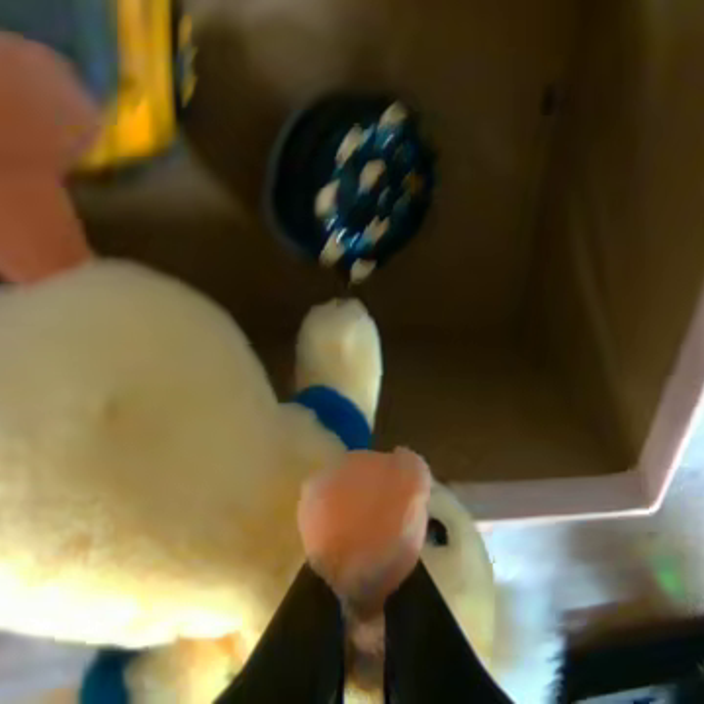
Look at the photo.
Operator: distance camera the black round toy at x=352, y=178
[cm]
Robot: about 17.8 cm
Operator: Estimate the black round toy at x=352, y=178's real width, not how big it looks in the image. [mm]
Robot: about 48 mm
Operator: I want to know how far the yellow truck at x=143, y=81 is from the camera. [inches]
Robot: about 5.8 in
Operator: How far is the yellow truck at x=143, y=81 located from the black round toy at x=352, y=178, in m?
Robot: about 0.059 m
